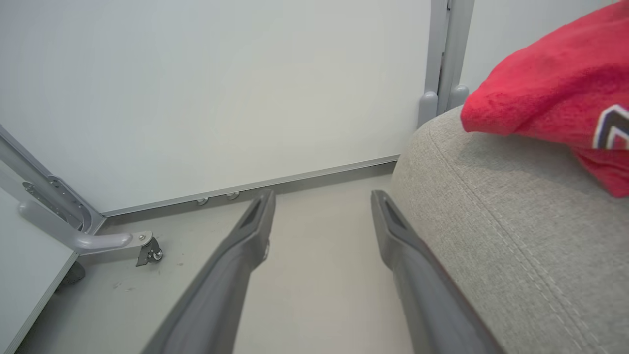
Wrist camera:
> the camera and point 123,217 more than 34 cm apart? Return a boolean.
True
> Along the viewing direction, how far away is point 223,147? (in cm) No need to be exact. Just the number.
59
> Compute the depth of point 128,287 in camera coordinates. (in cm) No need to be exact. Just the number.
58
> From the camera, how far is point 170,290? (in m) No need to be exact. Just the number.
0.56
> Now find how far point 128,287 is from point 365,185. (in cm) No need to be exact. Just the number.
67
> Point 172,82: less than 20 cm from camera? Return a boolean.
False
